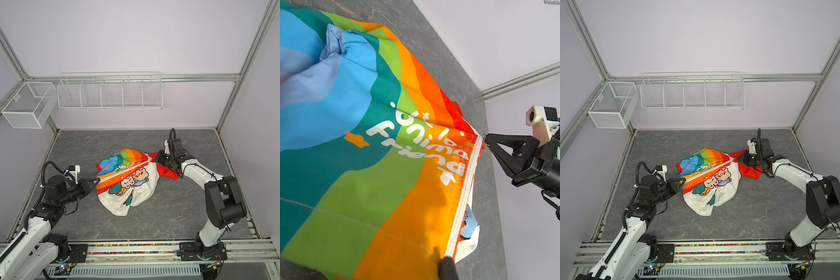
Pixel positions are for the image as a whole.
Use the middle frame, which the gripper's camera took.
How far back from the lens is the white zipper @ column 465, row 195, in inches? 4.9in
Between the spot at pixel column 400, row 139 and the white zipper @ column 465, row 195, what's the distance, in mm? 92mm
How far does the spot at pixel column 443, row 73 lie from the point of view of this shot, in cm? 56.8cm
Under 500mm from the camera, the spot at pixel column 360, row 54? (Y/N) Y
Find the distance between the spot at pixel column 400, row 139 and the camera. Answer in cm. 19.9cm
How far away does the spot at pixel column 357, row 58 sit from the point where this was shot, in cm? 23.3cm
